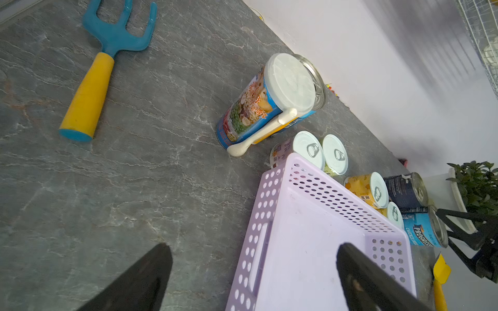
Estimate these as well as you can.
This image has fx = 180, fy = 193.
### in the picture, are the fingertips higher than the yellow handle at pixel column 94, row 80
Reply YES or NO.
NO

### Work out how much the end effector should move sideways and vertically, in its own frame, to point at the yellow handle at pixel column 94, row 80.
left by 17.5 cm; up by 6.8 cm

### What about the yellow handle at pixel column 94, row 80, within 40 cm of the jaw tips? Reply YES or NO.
YES

